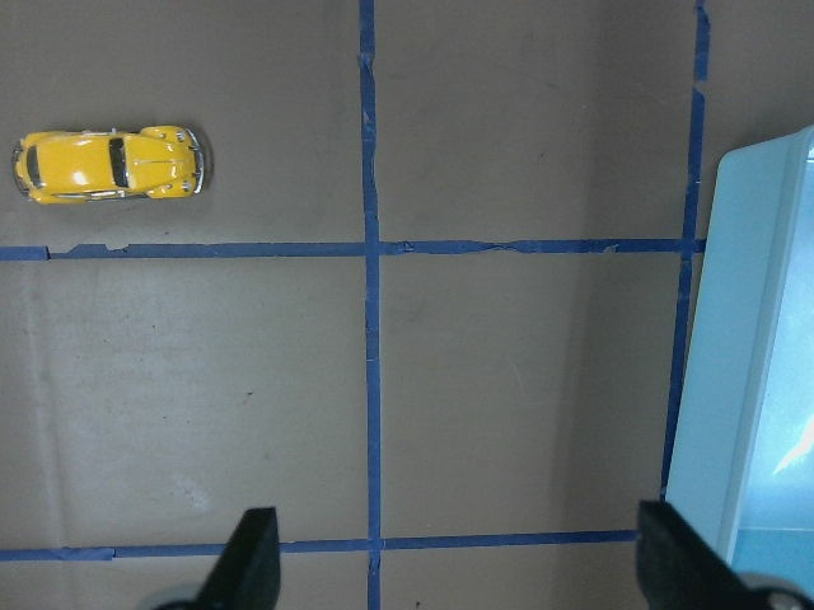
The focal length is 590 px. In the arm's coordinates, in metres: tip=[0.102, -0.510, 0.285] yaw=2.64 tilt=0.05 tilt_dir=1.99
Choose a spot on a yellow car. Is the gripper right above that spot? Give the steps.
Yellow car: at (157, 162)
Spot straight below the gripper: (410, 334)
Offset right in the picture: about -0.168 m
Offset up in the picture: about 0.128 m
Picture right, in the arm's axes = (cos(yaw), sin(yaw)) = (cos(2.64), sin(2.64)) = (-0.877, 0.481)
Picture up, in the arm's axes = (-sin(yaw), cos(yaw)) = (-0.481, -0.877)
Move = offset right * picture right + offset up * picture up = -0.168 * (-0.877, 0.481) + 0.128 * (-0.481, -0.877) = (0.086, -0.193) m
New position = tip + move = (0.102, -0.510) + (0.086, -0.193) = (0.188, -0.703) m
Distance to move = sqrt(0.086^2 + (-0.193)^2) = 0.211 m
Lined up (within 0.02 m)? 0.211 >= 0.02, so no
